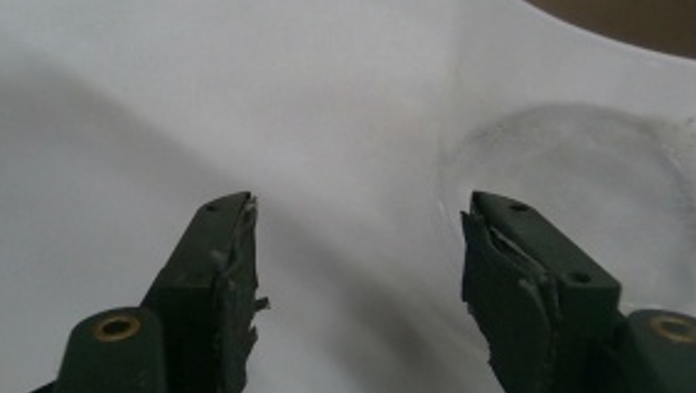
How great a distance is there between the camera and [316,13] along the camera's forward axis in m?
0.214

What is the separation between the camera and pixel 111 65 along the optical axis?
203 mm

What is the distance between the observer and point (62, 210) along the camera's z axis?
0.525 ft

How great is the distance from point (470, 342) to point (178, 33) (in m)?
0.164

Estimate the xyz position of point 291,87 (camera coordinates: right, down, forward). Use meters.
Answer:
(-0.020, -0.038, 0.188)

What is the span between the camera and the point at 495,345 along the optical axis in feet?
0.287

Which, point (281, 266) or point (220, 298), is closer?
point (220, 298)

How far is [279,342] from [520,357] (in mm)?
67

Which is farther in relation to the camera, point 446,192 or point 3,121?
point 3,121

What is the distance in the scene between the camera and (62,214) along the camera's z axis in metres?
0.159

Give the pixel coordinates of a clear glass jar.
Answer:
[593,141]

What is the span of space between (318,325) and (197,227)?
2.21 inches

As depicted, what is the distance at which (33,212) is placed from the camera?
0.160 meters

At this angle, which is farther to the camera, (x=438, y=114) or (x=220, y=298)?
(x=438, y=114)

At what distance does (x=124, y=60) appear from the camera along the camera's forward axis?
0.204 metres

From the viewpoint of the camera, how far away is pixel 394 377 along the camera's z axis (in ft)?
0.405

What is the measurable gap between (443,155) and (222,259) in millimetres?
99

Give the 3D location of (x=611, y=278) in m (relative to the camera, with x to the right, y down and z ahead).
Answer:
(0.034, 0.011, 0.072)
